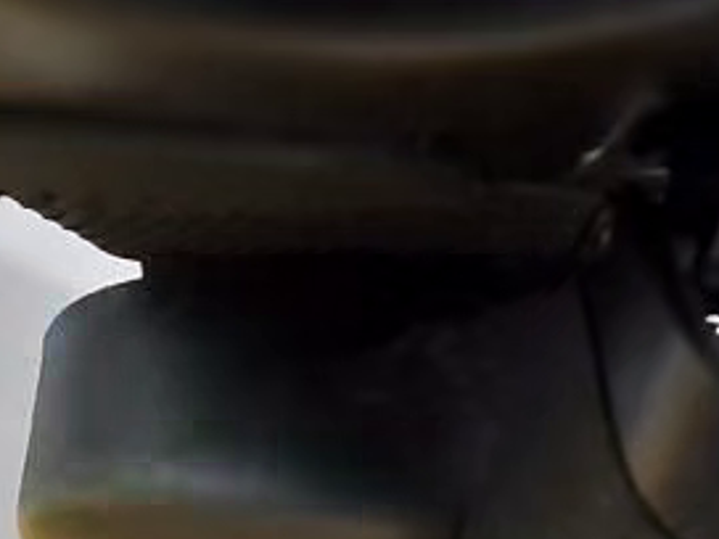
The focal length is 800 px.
**Range to the spot at pixel x=471, y=239? Use centimeters.**
About 7.5 cm.

**From the spot at pixel x=165, y=151, how far is the spot at pixel x=437, y=154? Use centimeters.**
About 2.1 cm.

**Depth of the spot at pixel x=162, y=125 from the viewer? Use centimeters.**
About 6.2 cm.

